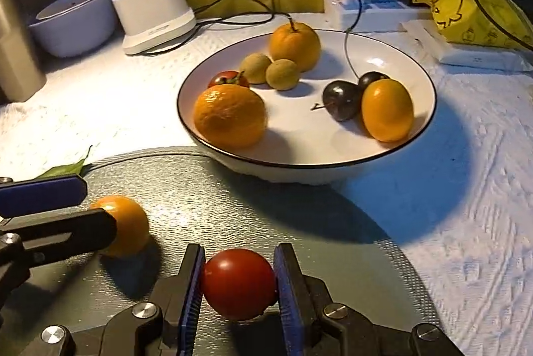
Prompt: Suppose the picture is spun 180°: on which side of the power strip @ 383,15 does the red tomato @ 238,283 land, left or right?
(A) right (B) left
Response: A

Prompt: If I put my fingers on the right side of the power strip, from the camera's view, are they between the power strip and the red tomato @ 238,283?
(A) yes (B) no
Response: B

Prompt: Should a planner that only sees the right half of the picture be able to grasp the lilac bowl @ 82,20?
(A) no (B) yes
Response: A

